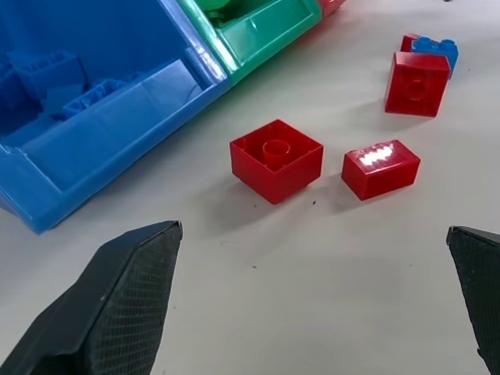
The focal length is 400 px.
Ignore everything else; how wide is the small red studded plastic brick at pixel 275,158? Around 0.039 m.
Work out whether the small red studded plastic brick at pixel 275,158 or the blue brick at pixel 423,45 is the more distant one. The blue brick.
